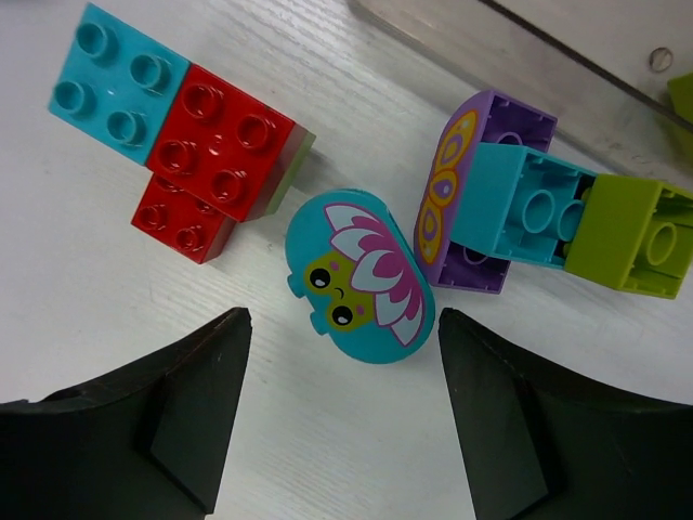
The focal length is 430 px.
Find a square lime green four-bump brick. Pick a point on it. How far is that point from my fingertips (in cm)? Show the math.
Where the fingertips would meet: pixel (342, 318), depth ≈ 14.9 cm
Square lime green four-bump brick: pixel (631, 246), depth ≈ 11.7 cm
Ahead = object depth - fingertip depth = 11.7 - 14.9 = -3.2 cm
Right of the fingertips ≈ 8.0 cm
Down from the fingertips ≈ -2.4 cm
Straight-line distance = sqrt(ahead^2 + right^2 + down^2) = sqrt((-3.2)^2 + 8.0^2 + (-2.4)^2) = 8.9 cm
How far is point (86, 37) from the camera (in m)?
0.111
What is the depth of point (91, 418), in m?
0.060
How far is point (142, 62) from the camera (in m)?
0.110
